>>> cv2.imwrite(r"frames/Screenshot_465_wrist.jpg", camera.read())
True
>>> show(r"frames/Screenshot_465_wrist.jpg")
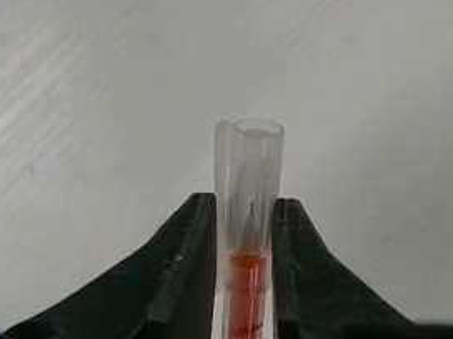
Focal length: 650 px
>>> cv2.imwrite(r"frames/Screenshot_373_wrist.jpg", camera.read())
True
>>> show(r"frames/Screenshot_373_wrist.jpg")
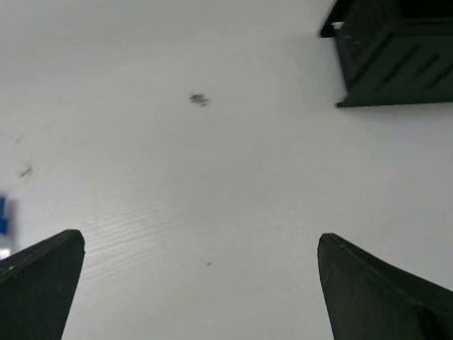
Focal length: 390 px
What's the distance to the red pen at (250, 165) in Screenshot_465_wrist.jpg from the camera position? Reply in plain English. The camera is 14.4cm from the red pen at (250, 165) in Screenshot_465_wrist.jpg.
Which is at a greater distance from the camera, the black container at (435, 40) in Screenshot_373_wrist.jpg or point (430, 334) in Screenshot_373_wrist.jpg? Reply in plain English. The black container at (435, 40) in Screenshot_373_wrist.jpg is further away.
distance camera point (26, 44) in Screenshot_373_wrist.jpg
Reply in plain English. About 44.0cm from the camera.
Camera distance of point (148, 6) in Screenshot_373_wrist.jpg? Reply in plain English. Around 47.9cm.
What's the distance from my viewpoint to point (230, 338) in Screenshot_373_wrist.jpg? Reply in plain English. Around 35.5cm.
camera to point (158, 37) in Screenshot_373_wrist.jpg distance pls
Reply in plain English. Around 46.5cm.
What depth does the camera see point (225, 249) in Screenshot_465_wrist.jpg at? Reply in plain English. Close to 14.7cm.
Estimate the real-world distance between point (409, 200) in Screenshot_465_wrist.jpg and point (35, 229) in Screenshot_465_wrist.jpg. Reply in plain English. The distance is about 15.6cm.
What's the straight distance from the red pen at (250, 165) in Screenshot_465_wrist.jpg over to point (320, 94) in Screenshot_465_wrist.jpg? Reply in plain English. My estimate is 13.9cm.
